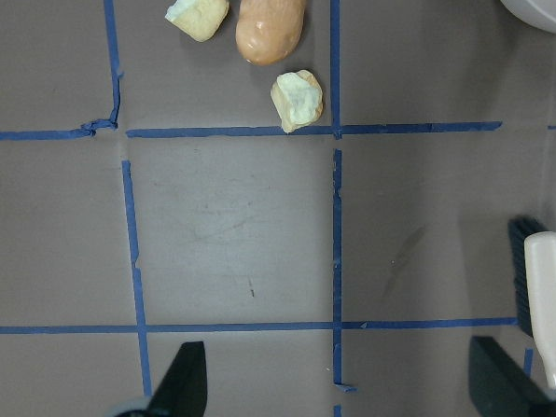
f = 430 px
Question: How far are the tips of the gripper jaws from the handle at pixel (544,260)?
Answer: 38.5cm

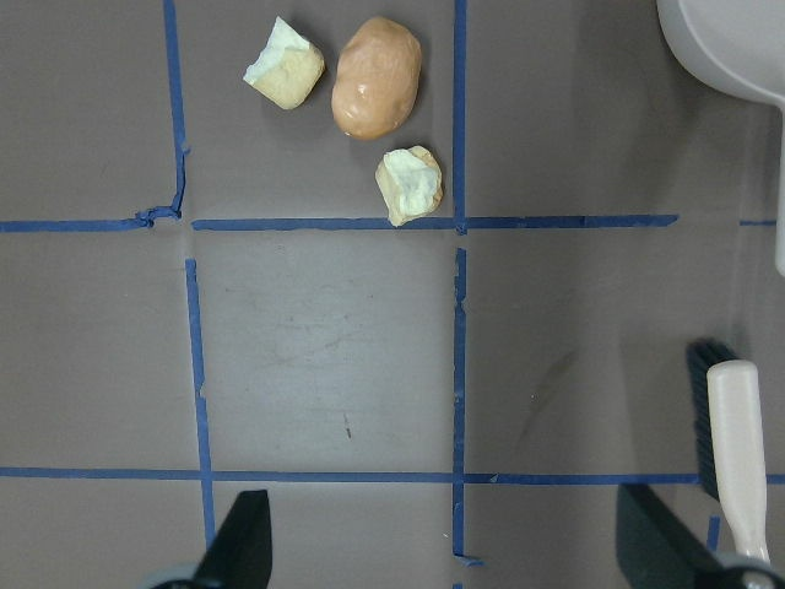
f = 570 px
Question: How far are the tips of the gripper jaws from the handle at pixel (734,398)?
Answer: 39.3cm

